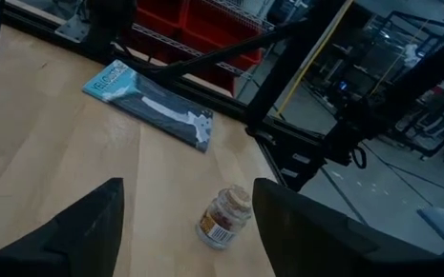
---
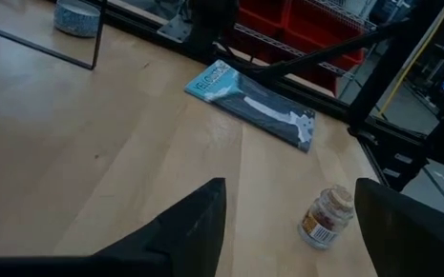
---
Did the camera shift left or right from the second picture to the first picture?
right
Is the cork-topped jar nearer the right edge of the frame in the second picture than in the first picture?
yes
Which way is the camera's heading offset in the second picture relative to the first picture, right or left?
left
